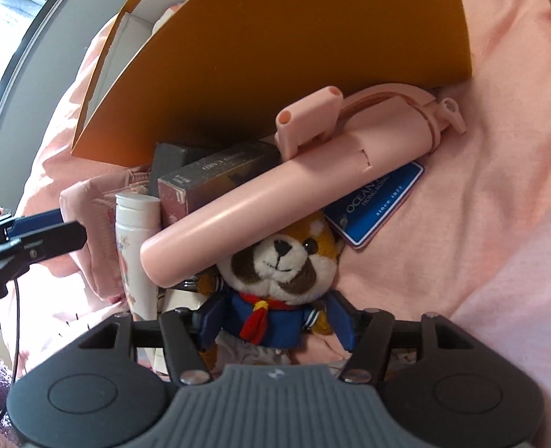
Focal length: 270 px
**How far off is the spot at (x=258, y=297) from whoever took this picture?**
13.5 centimeters

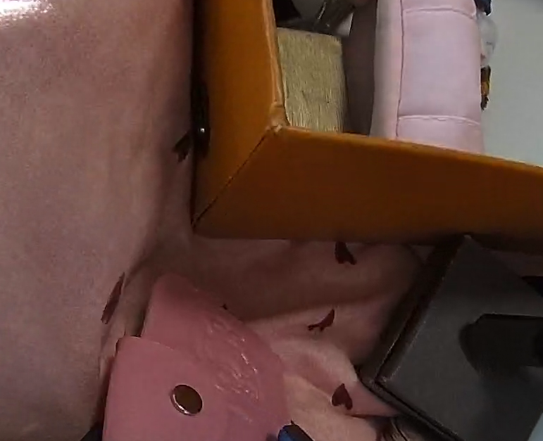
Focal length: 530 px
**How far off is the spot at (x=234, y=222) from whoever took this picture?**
18.2 centimeters

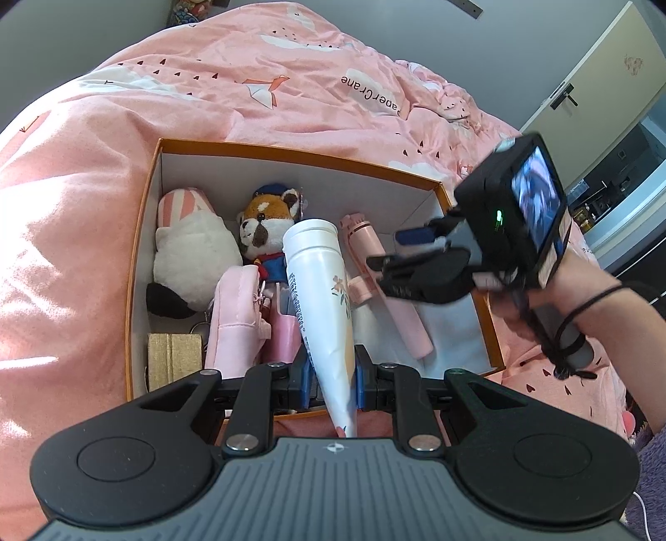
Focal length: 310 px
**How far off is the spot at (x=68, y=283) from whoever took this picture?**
14.4 centimeters

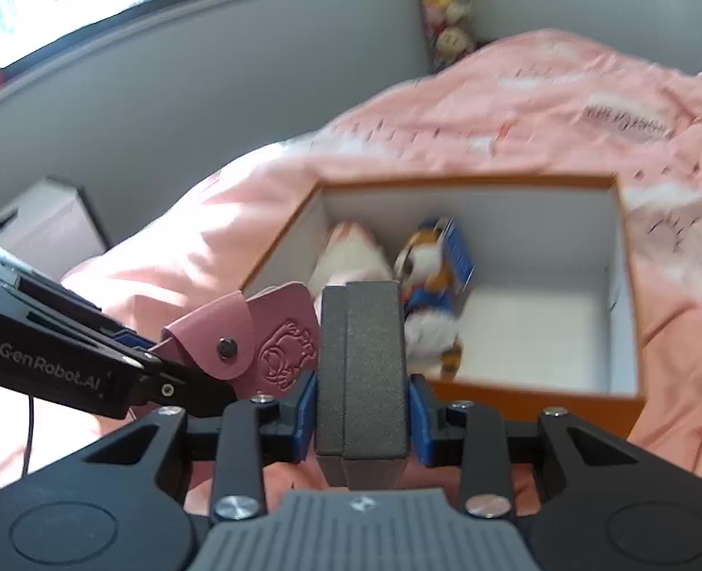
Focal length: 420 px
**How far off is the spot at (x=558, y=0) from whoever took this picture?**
157.8 centimeters

